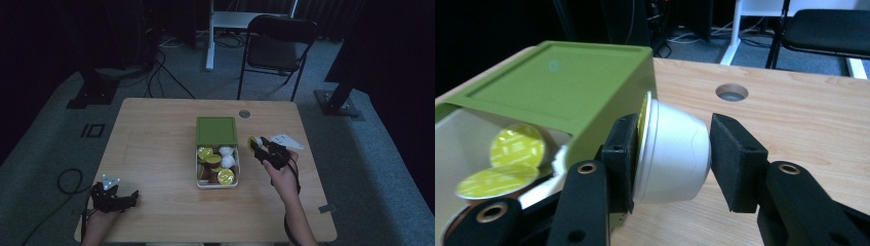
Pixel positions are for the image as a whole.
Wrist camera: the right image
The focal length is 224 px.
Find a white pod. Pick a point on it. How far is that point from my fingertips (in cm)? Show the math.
Where the fingertips would meet: pixel (669, 135), depth ≈ 11.2 cm
White pod: pixel (671, 151), depth ≈ 7.9 cm
Forward = object depth − fingertip depth = 7.9 − 11.2 = -3.3 cm
Right of the fingertips ≈ -0.2 cm
Down from the fingertips ≈ 0.4 cm
Distance = √(forward² + right² + down²) = √((-3.3)² + (-0.2)² + 0.4²) = 3.3 cm
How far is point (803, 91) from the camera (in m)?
0.336
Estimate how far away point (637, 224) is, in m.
0.217
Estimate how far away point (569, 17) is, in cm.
140.8
